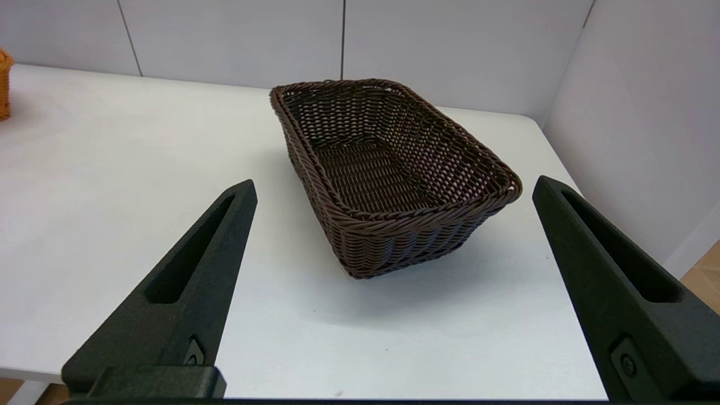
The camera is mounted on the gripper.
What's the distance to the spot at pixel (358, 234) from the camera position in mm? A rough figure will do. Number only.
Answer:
280
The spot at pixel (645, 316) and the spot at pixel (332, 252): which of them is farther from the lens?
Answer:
spot at pixel (332, 252)
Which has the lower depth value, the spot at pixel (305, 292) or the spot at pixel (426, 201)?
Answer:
spot at pixel (305, 292)
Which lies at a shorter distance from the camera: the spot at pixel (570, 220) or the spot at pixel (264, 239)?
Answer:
spot at pixel (570, 220)
